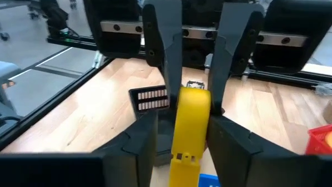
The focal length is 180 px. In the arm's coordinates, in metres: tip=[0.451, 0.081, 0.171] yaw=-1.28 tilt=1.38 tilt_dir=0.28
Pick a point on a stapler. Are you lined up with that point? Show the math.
Stapler: pixel (190, 123)
Spot straight below the gripper: (183, 117)
Gap right in the image ≈ 0.002 m
Gap up in the image ≈ -0.011 m
Image right, in the arm's axes = (cos(yaw), sin(yaw)) = (cos(-1.28), sin(-1.28)) = (0.287, -0.958)
Image up, in the arm's axes = (-sin(yaw), cos(yaw)) = (0.958, 0.287)
Move = gap right * image right + gap up * image up = 0.002 * (0.287, -0.958) + (-0.011) * (0.958, 0.287) = (-0.010, -0.005) m
Target = tip + move = (0.451, 0.081) + (-0.010, -0.005) = (0.441, 0.076) m
Distance to move = sqrt((-0.010)^2 + (-0.005)^2) = 0.011 m
Lined up (within 0.02 m)? 0.011 < 0.02, so yes
